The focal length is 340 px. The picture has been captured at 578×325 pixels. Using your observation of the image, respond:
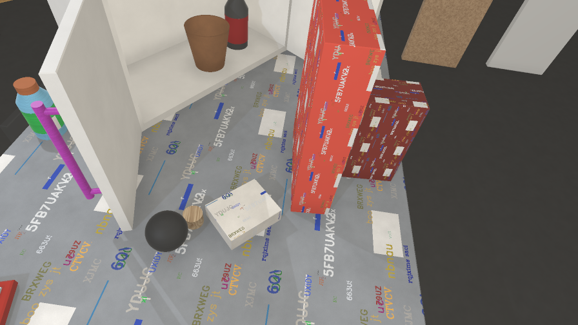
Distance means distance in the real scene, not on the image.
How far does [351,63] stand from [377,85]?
18.1cm

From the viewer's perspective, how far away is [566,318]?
1.456 meters

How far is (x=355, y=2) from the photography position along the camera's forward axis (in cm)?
39.0

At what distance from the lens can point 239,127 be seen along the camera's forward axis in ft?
2.170

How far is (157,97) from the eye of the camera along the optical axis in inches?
26.42

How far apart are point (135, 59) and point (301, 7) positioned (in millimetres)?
380

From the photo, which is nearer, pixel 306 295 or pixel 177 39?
pixel 306 295

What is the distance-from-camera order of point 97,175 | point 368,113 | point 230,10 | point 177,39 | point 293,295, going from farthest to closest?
point 177,39 → point 230,10 → point 368,113 → point 293,295 → point 97,175

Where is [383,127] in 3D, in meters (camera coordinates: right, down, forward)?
(0.143, -0.053, 0.513)

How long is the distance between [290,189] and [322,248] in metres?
0.116

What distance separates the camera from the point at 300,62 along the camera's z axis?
2.729ft

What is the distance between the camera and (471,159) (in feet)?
6.677

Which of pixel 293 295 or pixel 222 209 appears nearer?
pixel 293 295

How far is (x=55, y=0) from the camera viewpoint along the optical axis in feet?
1.734

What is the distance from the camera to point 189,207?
0.509 meters

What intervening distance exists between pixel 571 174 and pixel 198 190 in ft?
7.780

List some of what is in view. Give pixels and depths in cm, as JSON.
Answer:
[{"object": "box", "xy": [243, 213], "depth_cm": 50.3}, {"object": "cup", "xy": [208, 46], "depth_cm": 68.6}, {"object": "bottle", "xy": [29, 95], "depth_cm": 53.3}]

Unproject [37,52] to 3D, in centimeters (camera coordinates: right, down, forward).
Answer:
(-167.8, -73.5, 227.1)
